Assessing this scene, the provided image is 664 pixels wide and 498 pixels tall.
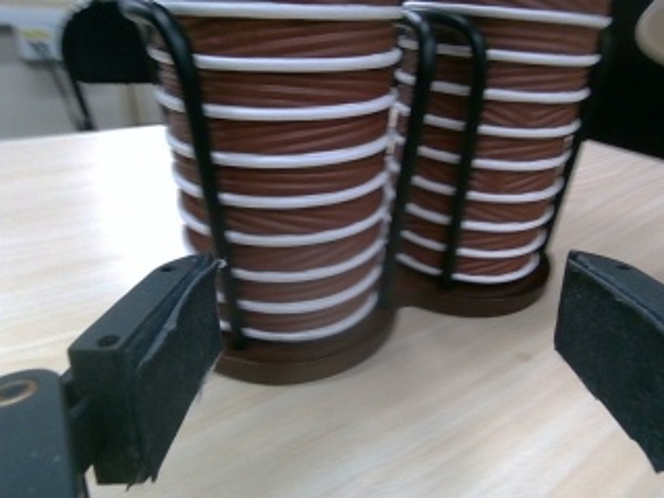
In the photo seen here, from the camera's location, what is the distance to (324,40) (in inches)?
5.09

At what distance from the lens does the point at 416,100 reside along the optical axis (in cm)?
15.8

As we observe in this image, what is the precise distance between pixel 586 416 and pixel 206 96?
0.575ft

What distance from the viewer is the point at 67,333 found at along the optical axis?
0.198 m

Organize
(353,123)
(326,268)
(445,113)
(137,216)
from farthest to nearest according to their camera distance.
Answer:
(137,216)
(445,113)
(326,268)
(353,123)

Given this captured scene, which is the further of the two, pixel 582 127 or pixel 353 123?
pixel 582 127

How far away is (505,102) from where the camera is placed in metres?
0.178

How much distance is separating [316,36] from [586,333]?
0.103 metres

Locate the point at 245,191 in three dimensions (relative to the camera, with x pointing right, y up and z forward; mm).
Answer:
(-28, 19, 148)

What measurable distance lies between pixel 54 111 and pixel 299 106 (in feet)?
4.990

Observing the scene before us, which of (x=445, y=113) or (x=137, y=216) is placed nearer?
(x=445, y=113)

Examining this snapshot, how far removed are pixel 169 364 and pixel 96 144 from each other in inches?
16.70

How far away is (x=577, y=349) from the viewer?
0.091 metres

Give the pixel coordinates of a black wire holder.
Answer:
(200, 167)

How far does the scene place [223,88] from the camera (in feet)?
0.439

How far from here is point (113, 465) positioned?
0.225ft

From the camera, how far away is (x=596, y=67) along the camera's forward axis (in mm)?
197

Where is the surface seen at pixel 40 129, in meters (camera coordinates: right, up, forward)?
(-0.873, 0.358, 1.366)
